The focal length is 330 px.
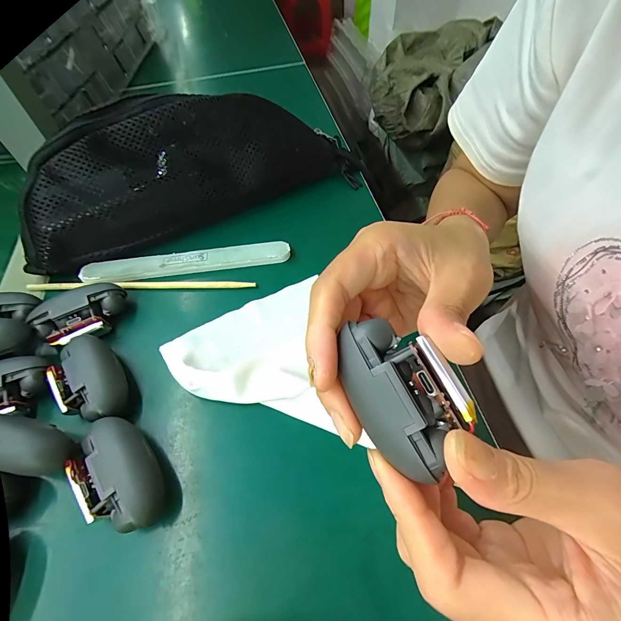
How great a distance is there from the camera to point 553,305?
23.5cm

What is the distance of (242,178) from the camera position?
298mm

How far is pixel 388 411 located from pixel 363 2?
2.382m

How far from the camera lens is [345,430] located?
130 mm

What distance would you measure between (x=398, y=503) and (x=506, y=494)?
35 millimetres

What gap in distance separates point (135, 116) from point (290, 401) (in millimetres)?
251

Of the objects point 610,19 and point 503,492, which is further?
point 610,19

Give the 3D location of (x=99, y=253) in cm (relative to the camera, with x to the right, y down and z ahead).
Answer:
(-17.8, -4.8, 27.9)

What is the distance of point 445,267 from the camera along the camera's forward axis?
0.510 feet

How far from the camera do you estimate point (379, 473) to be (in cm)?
12.6

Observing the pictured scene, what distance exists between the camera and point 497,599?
10.1cm

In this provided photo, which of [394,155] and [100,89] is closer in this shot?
[100,89]

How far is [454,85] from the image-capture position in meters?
0.965

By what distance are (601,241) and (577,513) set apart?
161 millimetres

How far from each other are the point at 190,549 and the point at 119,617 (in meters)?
0.040

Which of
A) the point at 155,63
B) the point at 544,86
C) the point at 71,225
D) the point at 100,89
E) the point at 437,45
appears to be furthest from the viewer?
the point at 437,45

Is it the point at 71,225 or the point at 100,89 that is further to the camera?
the point at 100,89

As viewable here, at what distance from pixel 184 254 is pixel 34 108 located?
22.4 cm

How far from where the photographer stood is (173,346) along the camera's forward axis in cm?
23.7

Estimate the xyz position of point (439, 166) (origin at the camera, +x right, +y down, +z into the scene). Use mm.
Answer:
(447, -498, 1147)

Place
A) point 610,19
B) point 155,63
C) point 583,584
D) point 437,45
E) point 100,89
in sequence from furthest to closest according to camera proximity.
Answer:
point 437,45
point 155,63
point 100,89
point 610,19
point 583,584

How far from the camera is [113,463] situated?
0.176m

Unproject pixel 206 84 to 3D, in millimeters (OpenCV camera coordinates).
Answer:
(-160, -347, 509)
